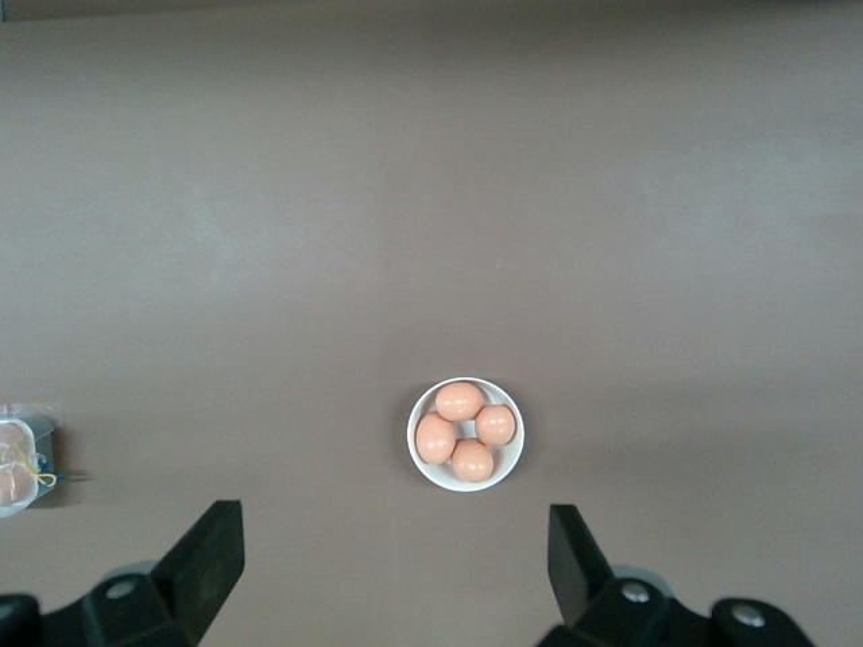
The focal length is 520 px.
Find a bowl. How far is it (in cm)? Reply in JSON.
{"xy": [441, 475], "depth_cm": 54.7}
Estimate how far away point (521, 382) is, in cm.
57.4
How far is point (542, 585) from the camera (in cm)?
58.9
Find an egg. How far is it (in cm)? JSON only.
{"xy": [460, 398], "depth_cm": 53.2}
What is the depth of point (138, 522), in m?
0.597
